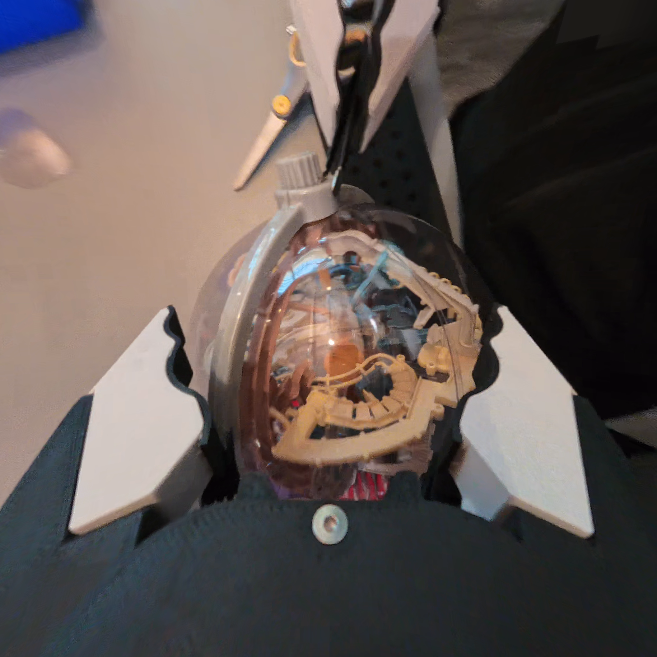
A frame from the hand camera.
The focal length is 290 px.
> I'd like the distance from the camera to the spot at (8, 5). In cm, please.
About 27.6 cm.
> I'd like the distance from the camera to the spot at (36, 501). In cm, please.
About 5.8 cm.
> I'd like the distance from the camera to the spot at (13, 35). In cm, please.
About 30.2 cm.
